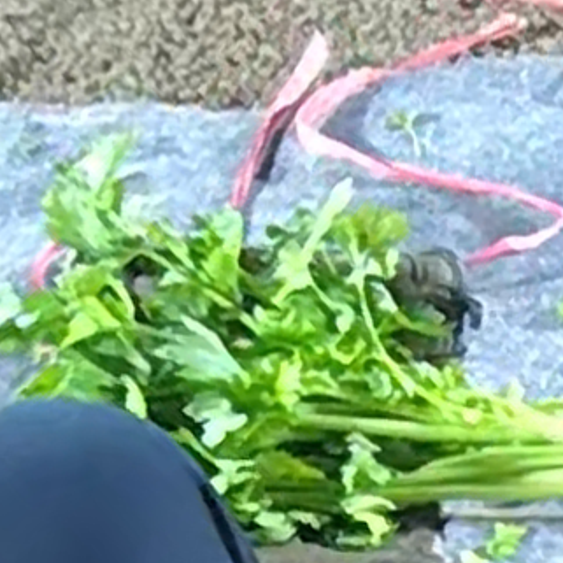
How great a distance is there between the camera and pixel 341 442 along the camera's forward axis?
2.163 feet

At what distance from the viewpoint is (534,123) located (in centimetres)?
117.0

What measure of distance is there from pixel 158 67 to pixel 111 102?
0.068 m

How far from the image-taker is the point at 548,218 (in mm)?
1089

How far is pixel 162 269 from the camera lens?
72.0 cm

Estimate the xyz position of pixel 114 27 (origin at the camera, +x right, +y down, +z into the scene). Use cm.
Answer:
(-18.5, -28.3, 142.7)

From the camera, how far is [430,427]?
65.9 cm

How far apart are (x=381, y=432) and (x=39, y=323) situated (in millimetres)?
190

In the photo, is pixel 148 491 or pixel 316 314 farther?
pixel 316 314

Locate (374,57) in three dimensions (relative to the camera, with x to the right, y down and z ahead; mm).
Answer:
(97, -231, 1294)

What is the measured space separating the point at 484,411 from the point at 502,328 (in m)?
0.373

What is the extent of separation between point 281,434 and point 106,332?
0.106m

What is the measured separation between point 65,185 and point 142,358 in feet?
0.374

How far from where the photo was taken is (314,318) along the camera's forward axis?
687 millimetres

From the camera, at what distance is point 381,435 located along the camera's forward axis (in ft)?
2.155

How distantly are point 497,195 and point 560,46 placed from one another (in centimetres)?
26.0

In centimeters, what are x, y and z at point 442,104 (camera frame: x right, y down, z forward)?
(15.7, -17.1, 120.9)

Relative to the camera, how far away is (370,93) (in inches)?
48.80

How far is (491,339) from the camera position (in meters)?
1.011
